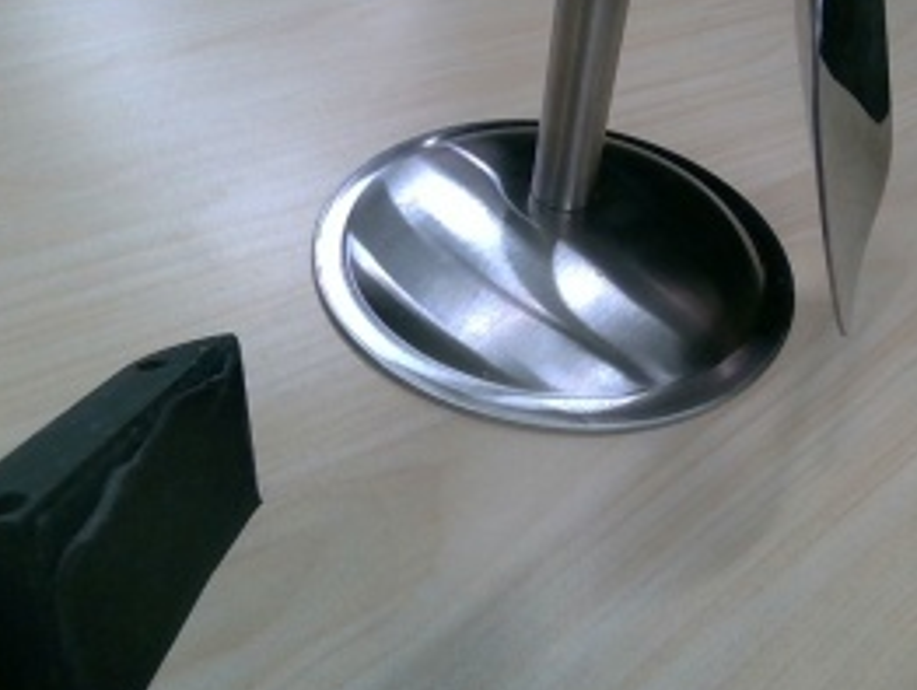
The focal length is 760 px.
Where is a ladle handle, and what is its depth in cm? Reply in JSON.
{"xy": [579, 124], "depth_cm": 20.3}
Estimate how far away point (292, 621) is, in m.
0.15
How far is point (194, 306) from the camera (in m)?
0.21
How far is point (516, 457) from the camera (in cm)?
18.1
